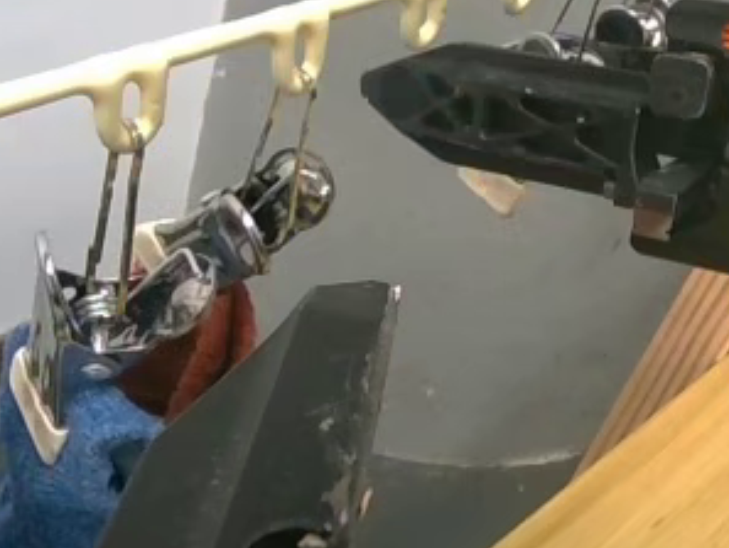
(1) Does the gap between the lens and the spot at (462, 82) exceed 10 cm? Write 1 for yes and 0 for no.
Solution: 1
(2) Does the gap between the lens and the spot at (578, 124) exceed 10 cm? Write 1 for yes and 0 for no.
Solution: 1
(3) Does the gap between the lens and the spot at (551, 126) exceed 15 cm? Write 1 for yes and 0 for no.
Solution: 1
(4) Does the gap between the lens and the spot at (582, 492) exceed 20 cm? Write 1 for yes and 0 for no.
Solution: 1
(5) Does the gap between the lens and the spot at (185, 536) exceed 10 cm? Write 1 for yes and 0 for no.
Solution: 0
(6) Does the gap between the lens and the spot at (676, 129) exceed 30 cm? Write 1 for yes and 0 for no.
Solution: 0
